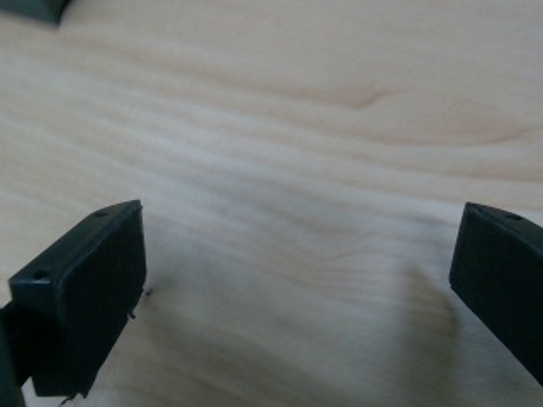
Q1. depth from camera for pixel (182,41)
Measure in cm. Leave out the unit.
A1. 15.7

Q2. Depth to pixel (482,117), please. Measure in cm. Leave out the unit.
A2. 14.0

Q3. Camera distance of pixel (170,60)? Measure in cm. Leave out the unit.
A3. 15.1

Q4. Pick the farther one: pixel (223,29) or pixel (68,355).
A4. pixel (223,29)

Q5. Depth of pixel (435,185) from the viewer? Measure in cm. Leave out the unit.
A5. 12.4

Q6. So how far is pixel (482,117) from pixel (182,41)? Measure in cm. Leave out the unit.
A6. 12.4

